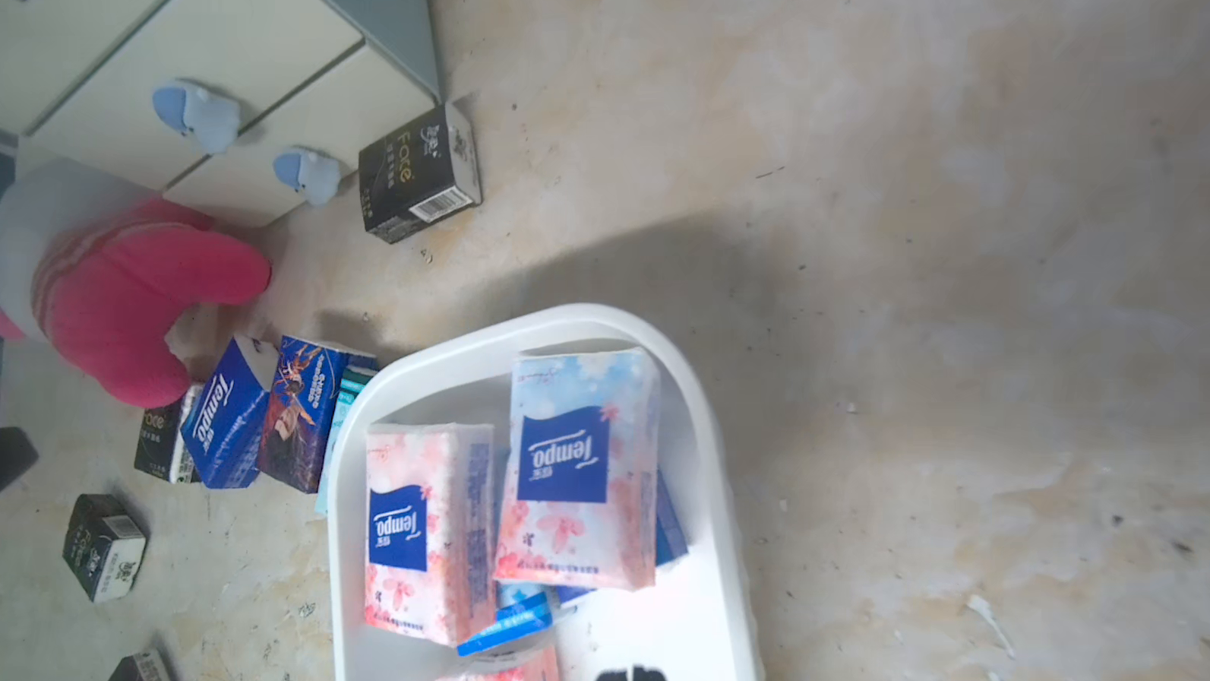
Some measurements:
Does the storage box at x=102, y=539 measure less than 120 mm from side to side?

Yes.

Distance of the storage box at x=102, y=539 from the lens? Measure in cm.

36.2 cm.

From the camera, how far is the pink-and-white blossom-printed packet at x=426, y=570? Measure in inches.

7.4 in.

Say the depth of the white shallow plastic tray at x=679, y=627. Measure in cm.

21.1 cm.

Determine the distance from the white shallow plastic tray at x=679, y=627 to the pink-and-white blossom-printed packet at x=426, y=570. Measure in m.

0.103 m.

